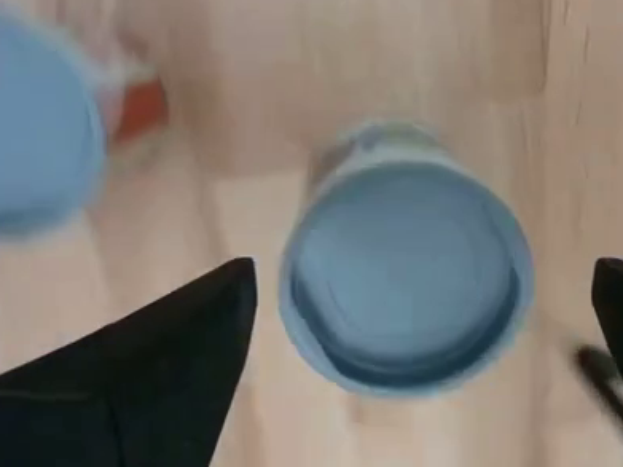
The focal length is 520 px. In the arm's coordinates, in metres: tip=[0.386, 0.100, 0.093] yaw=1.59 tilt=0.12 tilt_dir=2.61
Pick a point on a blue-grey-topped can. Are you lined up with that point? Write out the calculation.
Blue-grey-topped can: pixel (407, 295)
Where the gripper would land: (421, 239)
Error right in the picture ≈ -0.003 m
Error up in the picture ≈ -0.016 m
Picture right, in the arm's axes = (cos(yaw), sin(yaw)) = (cos(1.59), sin(1.59)) = (-0.019, 1.000)
Picture up, in the arm's axes = (-sin(yaw), cos(yaw)) = (-1.000, -0.019)
Move = error right × picture right + error up × picture up = -0.003 × (-0.019, 1.000) + (-0.016) × (-1.000, -0.019) = (0.016, -0.003) m
Goal = tip + move = (0.386, 0.100) + (0.016, -0.003) = (0.402, 0.097) m
Length of the move = √(0.016² + (-0.003)²) = 0.016 m
Lined up (within 0.02 m)? 0.016 < 0.02, so yes
